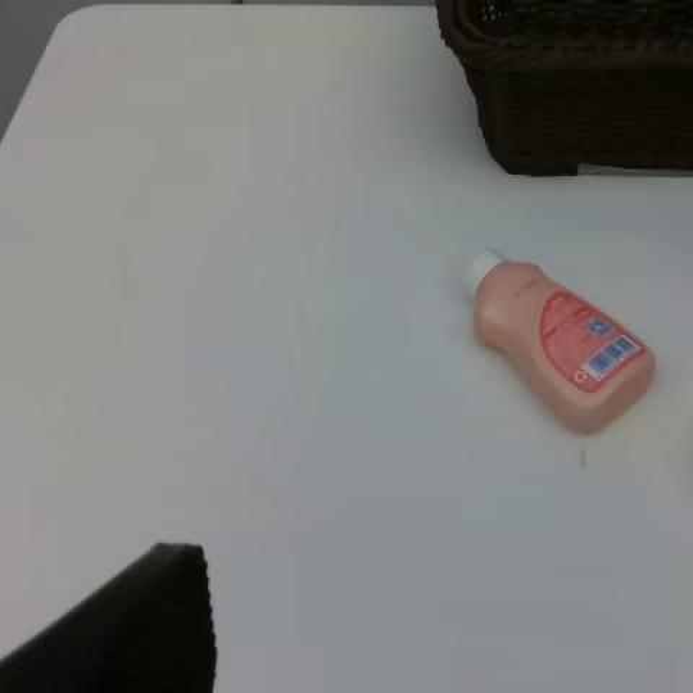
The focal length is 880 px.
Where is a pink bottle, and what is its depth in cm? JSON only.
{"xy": [579, 357], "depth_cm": 41.0}
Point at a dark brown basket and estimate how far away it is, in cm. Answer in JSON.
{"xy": [604, 83], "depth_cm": 46.4}
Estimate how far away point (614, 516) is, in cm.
39.7
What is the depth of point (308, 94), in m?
0.577
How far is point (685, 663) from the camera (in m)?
0.358
